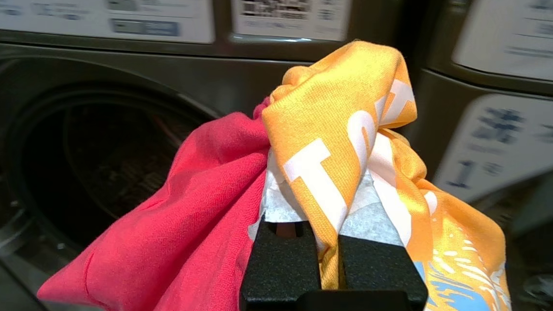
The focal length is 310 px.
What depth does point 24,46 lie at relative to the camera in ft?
1.02

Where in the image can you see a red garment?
(188,228)

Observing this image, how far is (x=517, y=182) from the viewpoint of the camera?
0.33 meters

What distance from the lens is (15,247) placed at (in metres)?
0.56

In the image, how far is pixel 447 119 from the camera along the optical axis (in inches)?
12.00

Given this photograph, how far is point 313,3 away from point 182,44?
0.413 ft

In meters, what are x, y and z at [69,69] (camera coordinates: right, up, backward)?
(-0.246, 0.102, -0.381)

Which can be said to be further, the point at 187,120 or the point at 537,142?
the point at 187,120

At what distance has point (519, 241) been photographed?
1.273 ft

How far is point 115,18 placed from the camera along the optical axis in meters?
0.28

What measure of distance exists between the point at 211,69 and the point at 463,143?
0.870 feet

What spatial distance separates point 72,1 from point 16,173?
36.2 cm

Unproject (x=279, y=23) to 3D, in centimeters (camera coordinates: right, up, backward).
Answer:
(0.3, 11.9, -28.3)

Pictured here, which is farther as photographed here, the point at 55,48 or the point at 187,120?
the point at 187,120

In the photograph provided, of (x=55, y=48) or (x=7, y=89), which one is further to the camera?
(x=7, y=89)

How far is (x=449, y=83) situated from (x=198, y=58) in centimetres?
23.9

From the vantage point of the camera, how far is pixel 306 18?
27.9 centimetres

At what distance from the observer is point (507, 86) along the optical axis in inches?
10.64

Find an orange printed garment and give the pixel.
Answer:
(344, 100)
